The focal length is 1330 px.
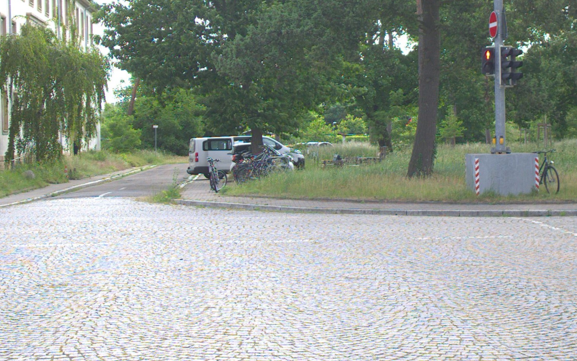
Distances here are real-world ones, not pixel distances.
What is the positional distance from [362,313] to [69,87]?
49.8 metres

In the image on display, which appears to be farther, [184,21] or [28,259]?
[184,21]

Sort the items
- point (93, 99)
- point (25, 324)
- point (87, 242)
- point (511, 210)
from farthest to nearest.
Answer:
point (93, 99), point (511, 210), point (87, 242), point (25, 324)

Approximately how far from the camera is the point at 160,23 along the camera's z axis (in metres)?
50.2

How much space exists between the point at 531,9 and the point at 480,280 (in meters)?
19.2

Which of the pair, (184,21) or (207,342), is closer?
(207,342)

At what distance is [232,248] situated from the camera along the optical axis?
1892 centimetres

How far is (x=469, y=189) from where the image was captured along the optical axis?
100 ft

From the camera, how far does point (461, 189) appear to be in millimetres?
30965

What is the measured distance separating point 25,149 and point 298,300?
49.3 metres

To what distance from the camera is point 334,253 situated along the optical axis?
1786 centimetres

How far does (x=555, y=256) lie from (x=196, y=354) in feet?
28.5

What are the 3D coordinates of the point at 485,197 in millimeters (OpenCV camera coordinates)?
(4353, 373, 29369)

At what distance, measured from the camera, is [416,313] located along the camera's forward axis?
11.4m

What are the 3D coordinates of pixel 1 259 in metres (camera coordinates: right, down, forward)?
(-3.80, 1.04, 17.56)

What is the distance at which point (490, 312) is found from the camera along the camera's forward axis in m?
11.8

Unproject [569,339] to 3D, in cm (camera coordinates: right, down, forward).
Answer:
(213, 119, 1008)

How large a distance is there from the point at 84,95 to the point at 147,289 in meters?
47.2

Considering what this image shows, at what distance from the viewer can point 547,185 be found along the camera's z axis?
29366 mm

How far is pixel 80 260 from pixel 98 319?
604 centimetres

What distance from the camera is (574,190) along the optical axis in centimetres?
2979

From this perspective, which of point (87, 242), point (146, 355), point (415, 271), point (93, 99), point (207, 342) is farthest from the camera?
point (93, 99)

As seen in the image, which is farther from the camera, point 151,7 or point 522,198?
point 151,7
